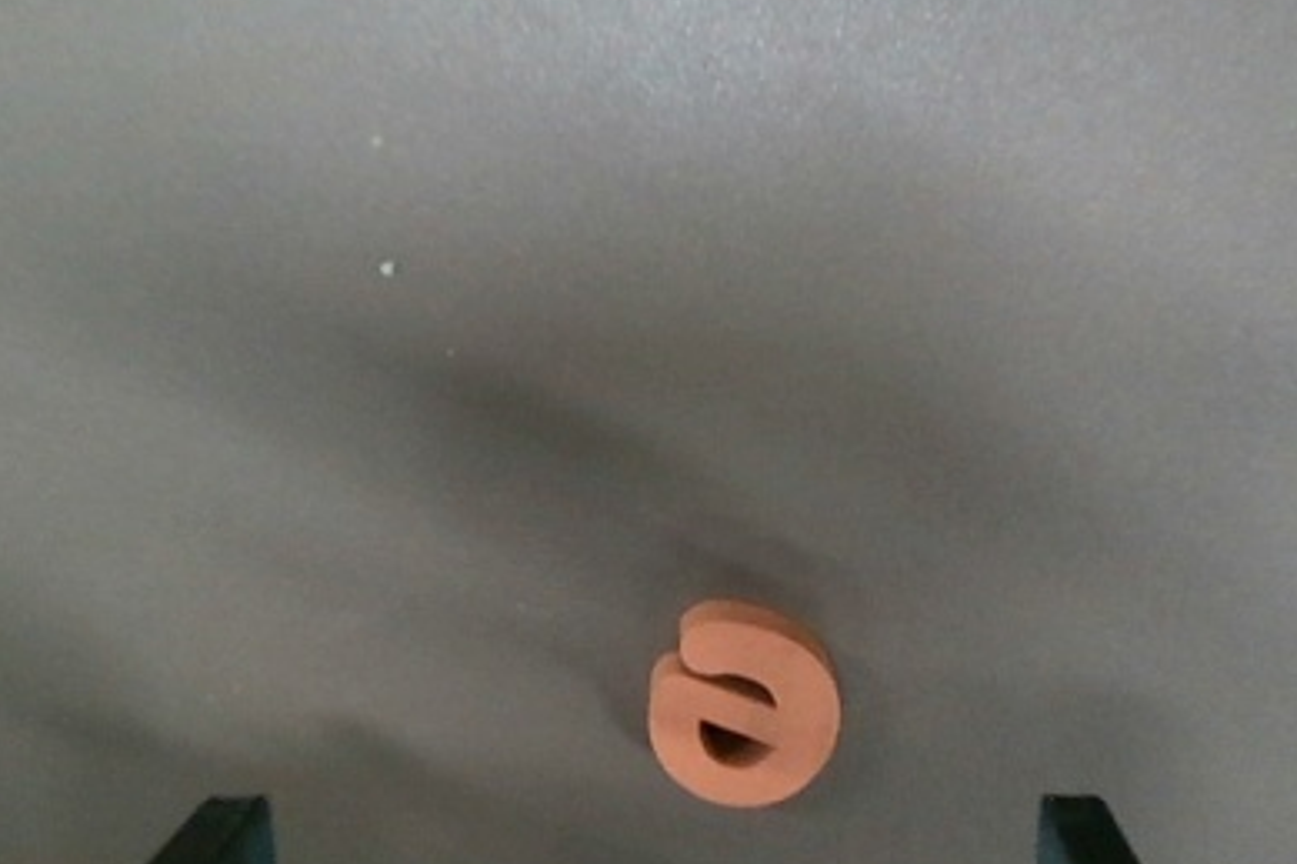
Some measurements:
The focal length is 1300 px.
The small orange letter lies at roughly 0.170 m from the camera.
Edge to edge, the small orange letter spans 0.024 m.
